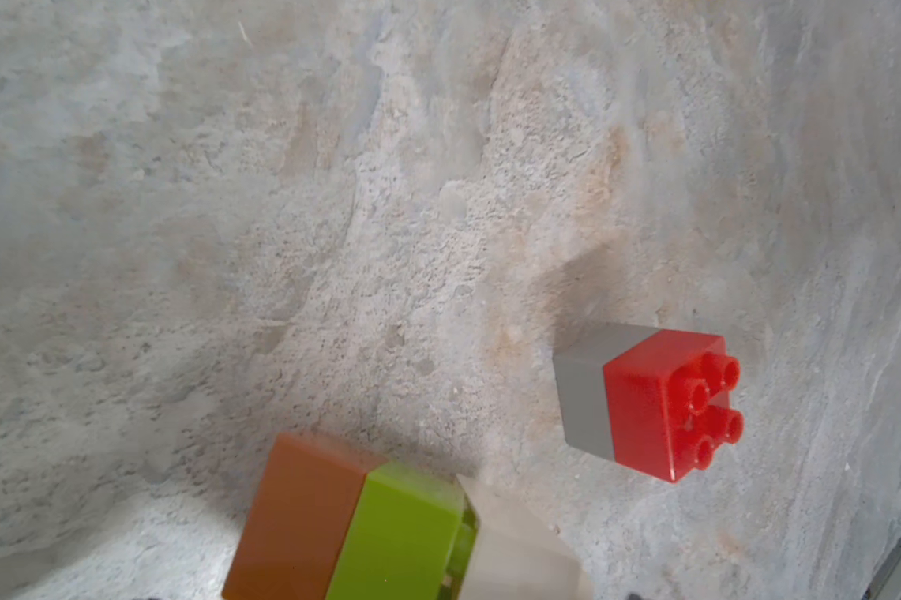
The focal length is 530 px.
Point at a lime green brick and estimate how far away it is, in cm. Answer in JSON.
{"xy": [408, 516], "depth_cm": 9.8}
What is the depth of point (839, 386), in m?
0.286
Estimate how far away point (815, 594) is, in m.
0.295
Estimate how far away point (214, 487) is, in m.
0.115
